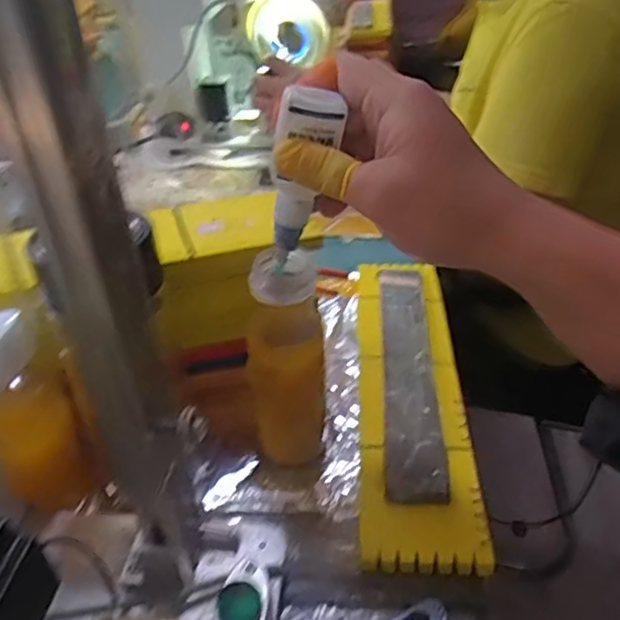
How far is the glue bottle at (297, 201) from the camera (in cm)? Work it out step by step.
Opposite edges: (318, 87), (279, 266)
Actual size: about 10.4 cm
Apparent size = sqrt((318 - 279)^2 + (266 - 87)^2) = 183 px
Focal length: about 610 px
Depth = focal length * actual size / apparent size = 610 * 10.4 / 183 = 34.7 cm
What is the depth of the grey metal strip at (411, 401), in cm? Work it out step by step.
Opposite edges: (408, 270), (418, 503)
Actual size: about 19.7 cm
Apparent size = sqrt((418 - 408)^2 + (503 - 270)^2) = 233 px
Depth = focal length * actual size / apparent size = 610 * 19.7 / 233 = 51.6 cm
